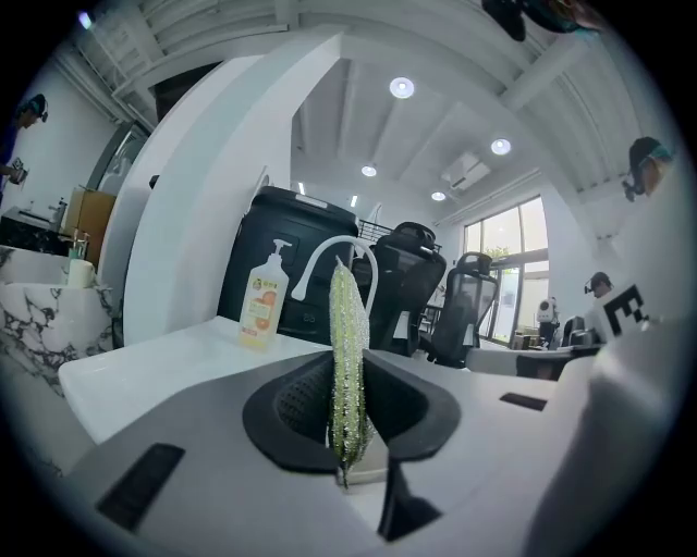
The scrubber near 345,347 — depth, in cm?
9 cm
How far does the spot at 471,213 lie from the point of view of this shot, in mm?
5318 mm
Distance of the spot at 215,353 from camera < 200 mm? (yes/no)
no
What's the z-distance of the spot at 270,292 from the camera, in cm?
39 cm
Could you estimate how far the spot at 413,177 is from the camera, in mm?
5239 mm
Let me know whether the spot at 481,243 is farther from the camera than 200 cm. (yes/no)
yes
